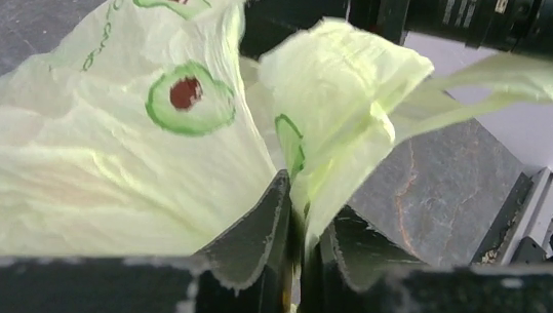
Question: Which of pixel (503, 68) and pixel (412, 187) is the camera farther from?
Answer: pixel (412, 187)

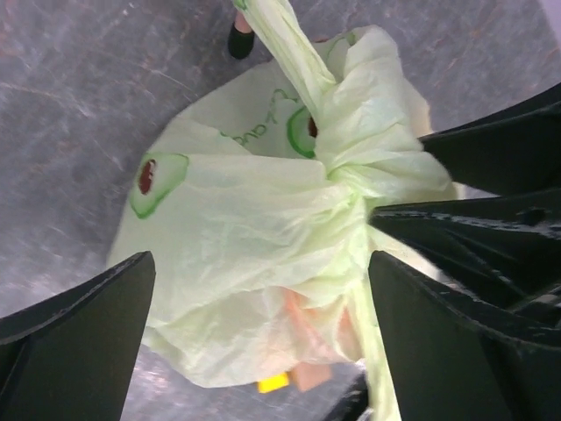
Question: Which of pixel (491, 53) and pixel (165, 130) is the camera farther from?
Answer: pixel (491, 53)

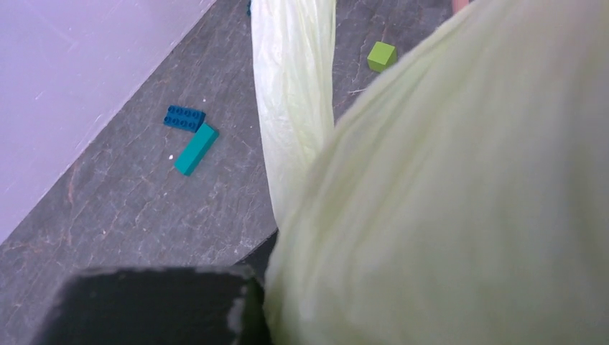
Question: Which of pixel (80, 26) and pixel (97, 91) is the camera farther from?
Answer: pixel (97, 91)

